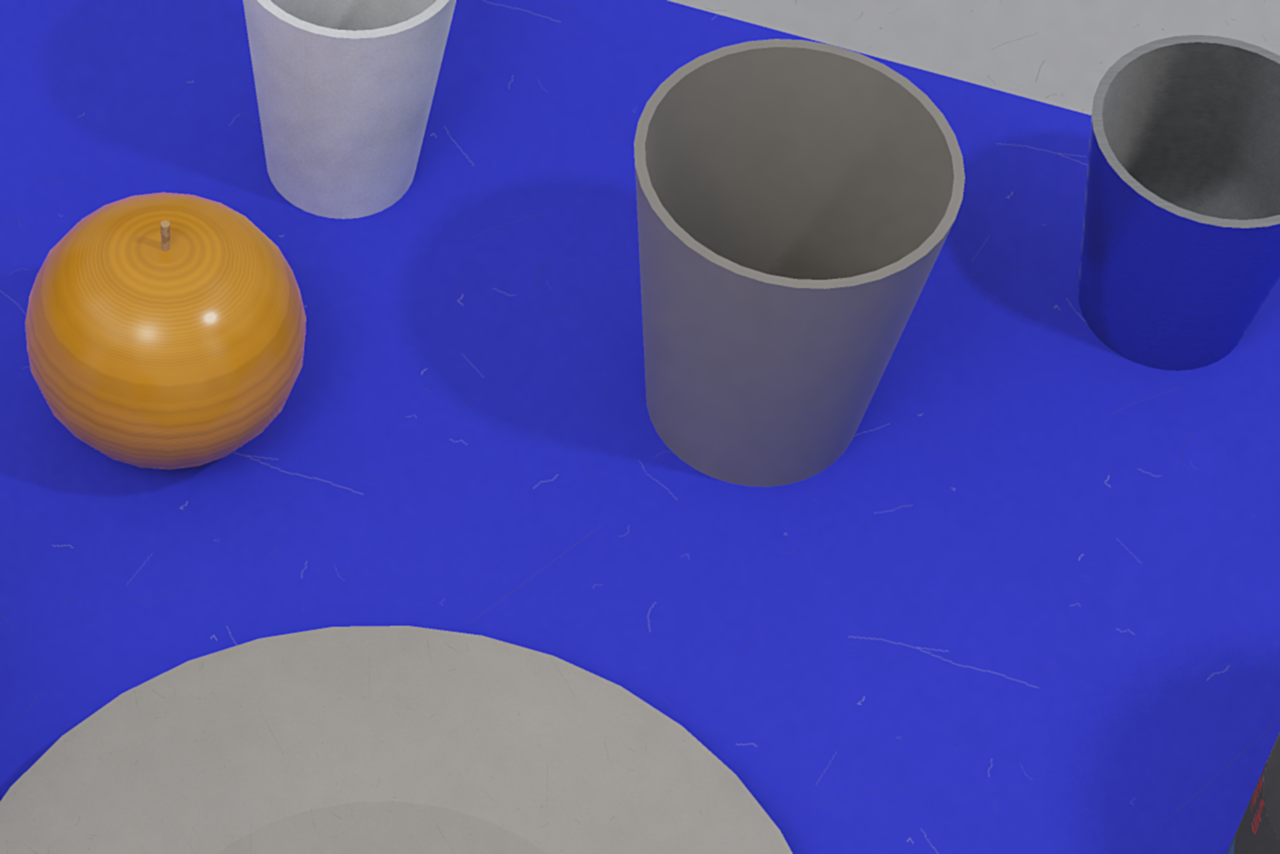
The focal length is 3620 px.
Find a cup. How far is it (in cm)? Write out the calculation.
Pixel: (787, 205)
Opposite edges: (668, 446), (852, 51)
Size in pixels = √((852 - 668)² + (446 - 51)²) = 436 px
True size ≈ 12.9 cm
Distance = focal length · true size / size in pixels = 3620 · 12.9 / 436 = 107.1 cm
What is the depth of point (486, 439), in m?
1.061
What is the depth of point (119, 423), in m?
1.000
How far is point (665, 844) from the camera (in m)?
0.970
